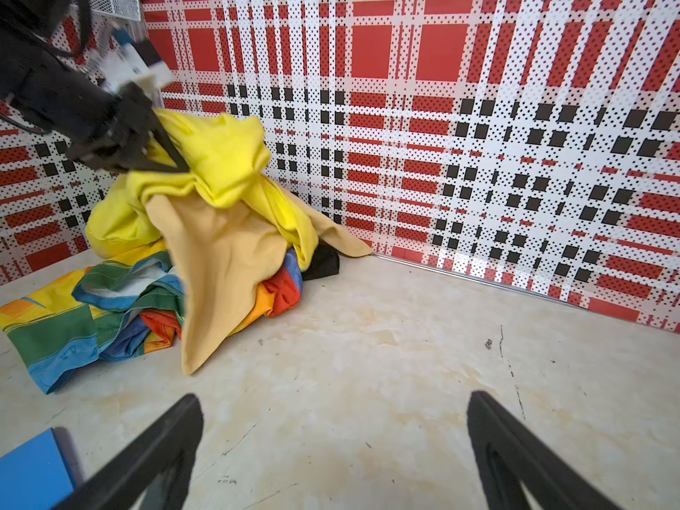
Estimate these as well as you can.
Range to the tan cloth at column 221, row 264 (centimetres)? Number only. 37.7
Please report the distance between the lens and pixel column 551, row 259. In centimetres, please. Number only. 51.9
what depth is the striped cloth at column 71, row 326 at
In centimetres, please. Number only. 31.8
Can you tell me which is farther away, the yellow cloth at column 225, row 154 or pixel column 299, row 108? pixel column 299, row 108
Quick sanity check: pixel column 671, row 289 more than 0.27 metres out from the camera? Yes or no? yes
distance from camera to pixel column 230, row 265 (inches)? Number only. 15.2
